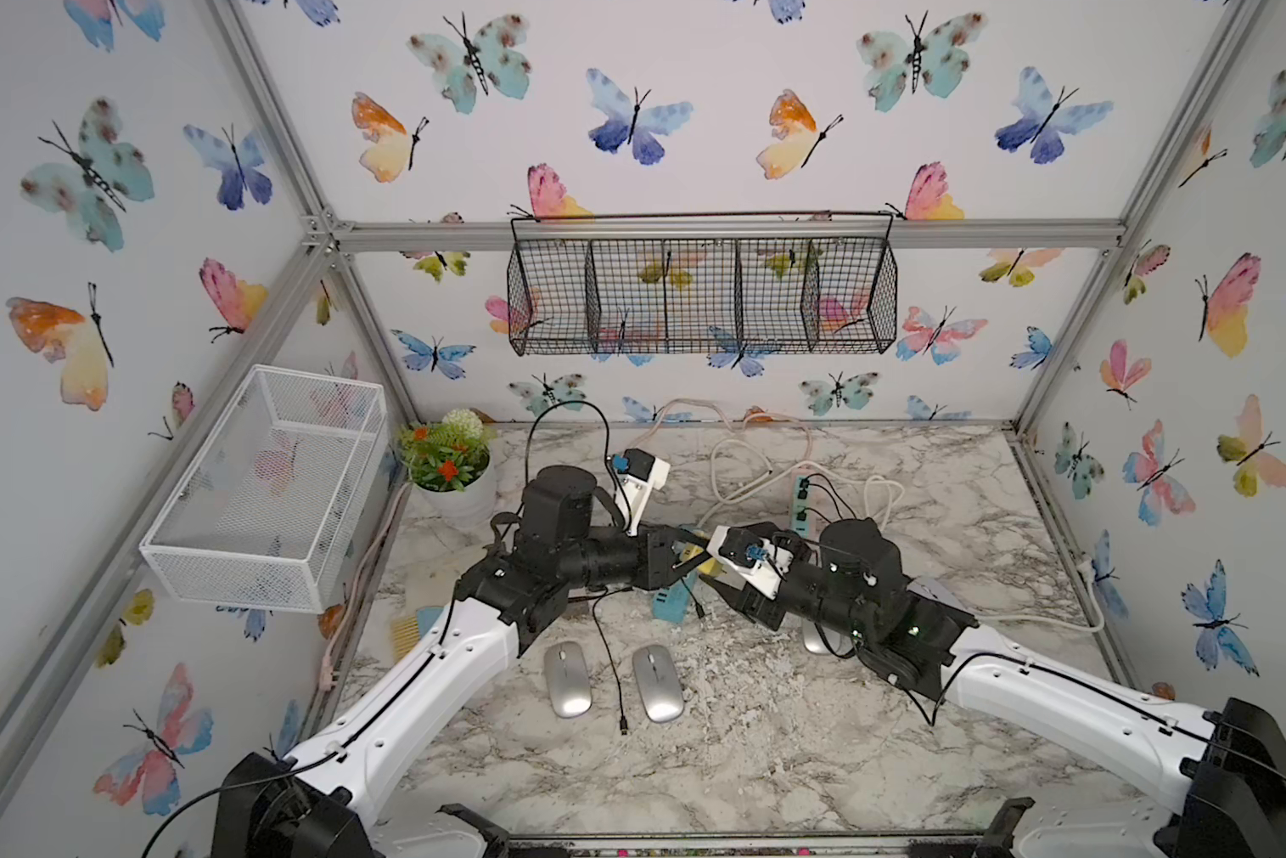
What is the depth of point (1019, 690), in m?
0.51
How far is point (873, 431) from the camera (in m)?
1.23
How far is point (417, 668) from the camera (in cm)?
48.8
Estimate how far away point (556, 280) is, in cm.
99.6
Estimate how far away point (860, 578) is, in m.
0.58
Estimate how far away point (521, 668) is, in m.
0.93
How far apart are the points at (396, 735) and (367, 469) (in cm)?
39.6
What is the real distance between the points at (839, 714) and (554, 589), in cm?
50.0
